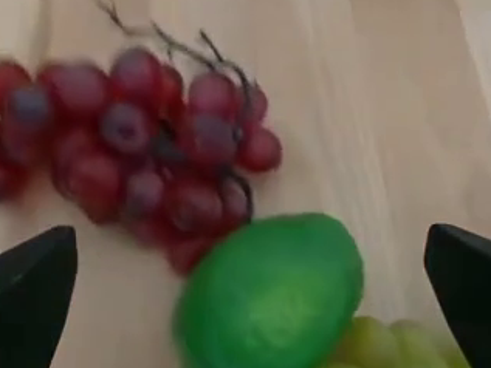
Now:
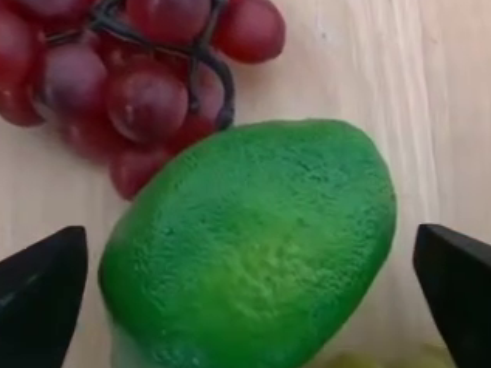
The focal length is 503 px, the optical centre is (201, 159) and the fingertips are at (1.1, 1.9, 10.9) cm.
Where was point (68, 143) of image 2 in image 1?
[135, 235]
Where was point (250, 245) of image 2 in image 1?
[275, 295]
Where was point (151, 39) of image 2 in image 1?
[196, 165]
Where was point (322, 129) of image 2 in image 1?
[312, 220]
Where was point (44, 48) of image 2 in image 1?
[125, 175]
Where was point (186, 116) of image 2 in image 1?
[222, 215]
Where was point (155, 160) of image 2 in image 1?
[199, 244]
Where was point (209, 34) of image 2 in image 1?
[233, 157]
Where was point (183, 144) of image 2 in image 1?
[220, 235]
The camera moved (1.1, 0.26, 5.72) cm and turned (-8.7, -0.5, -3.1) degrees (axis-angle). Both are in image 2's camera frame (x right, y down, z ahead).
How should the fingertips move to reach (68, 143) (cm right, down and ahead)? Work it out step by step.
Match in image 1: (135, 235)
Lens distortion: small
Corrected for the turn = (135, 235) rotated by (8.7, 0.5, 3.1) degrees = (138, 155)
Parallax in x = 138 − 68 = 70 px
Pixels from centre = 138 − 201 = -63 px
Depth = (focal length × move right − pixels from centre × move ahead) ÷ parallax = (503 × 1.1 − (-63) × 5.72) ÷ 70 = (553.3 − (-360.36)) ÷ 70 = 913.66 ÷ 70 = 13.1 cm
Right of the camera = (x − centre x) × depth ÷ focal length = (68 − 201) × 13.1 ÷ 503 = -3.5 cm
Down from the camera = (y − centre y) × depth ÷ focal length = (143 − 159) × 13.1 ÷ 503 = -0.4 cm
From the fingertips = (right, down, depth) − fingertips = (-3.5, -0.4, 13.1) − (1.1, 1.9, 10.9) = (-4.6, -2.3, 2.2) cm
Between the fingers? no
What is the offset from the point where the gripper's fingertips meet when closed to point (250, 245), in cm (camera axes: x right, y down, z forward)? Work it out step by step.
Match in image 1: (275, 295)
Lens distortion: small
Corrected for the turn = (275, 295) rotated by (8.7, 0.5, 3.1) degrees = (272, 220)
Parallax in y = 220 − 245 = -25 px
Pixels from centre = 220 − 159 = 61 px
Depth = (focal length × move down − pixels from centre × move ahead) ÷ parallax = (503 × 0.26 − 61 × 5.72) ÷ (-25) = (130.78 − 348.92) ÷ (-25) = -218.14 ÷ (-25) = 8.7 cm
Right of the camera = (x − centre x) × depth ÷ focal length = (250 − 201) × 8.7 ÷ 503 = 0.8 cm
Down from the camera = (y − centre y) × depth ÷ focal length = (245 − 159) × 8.7 ÷ 503 = 1.5 cm
From the fingertips = (right, down, depth) − fingertips = (0.8, 1.5, 8.7) − (1.1, 1.9, 10.9) = (-0.3, -0.4, -2.2) cm
Between the fingers? maybe
